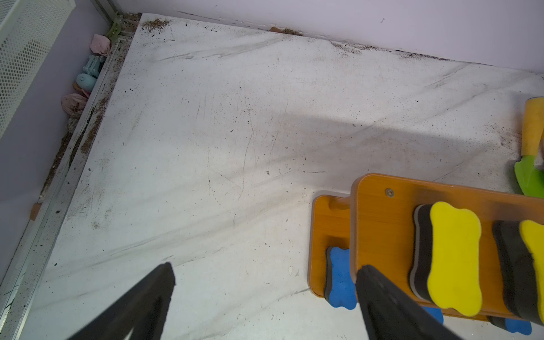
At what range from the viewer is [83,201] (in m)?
0.295

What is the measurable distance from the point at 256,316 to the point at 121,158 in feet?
1.019

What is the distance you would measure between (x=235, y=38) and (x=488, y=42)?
0.482 m

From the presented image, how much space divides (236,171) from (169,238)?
0.449ft

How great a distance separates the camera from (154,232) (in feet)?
0.945

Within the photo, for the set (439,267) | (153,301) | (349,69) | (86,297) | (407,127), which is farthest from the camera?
(349,69)

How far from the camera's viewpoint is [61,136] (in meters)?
0.360

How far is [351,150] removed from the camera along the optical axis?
0.336 meters

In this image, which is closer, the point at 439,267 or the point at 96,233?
the point at 439,267

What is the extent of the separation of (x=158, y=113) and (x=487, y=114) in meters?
0.617

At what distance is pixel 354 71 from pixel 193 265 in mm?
433

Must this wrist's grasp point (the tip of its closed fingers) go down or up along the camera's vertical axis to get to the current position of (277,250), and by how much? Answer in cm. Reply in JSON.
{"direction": "down", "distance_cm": 6.7}

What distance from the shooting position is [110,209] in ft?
0.963

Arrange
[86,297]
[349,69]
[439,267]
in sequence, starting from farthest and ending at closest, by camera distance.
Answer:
[349,69], [86,297], [439,267]

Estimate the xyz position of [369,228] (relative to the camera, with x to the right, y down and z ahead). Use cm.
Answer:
(8.5, 4.8, 16.1)

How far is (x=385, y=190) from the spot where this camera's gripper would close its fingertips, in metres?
0.132

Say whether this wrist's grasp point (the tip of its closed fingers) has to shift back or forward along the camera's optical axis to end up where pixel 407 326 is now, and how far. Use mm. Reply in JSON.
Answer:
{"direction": "back", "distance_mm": 30}

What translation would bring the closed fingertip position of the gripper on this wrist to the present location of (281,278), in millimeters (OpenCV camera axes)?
(20, 102, 183)

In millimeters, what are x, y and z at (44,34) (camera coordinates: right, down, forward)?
(-242, -135, 206)

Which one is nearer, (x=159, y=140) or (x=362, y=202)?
(x=362, y=202)

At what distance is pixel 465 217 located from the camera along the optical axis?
5.88 inches

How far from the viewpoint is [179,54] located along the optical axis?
14.67 inches

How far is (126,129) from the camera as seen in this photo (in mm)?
328

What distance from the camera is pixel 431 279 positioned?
0.137 metres

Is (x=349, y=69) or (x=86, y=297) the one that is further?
(x=349, y=69)

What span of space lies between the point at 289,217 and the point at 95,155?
1.084ft

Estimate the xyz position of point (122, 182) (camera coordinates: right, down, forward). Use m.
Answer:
(-0.232, 0.023, 0.305)
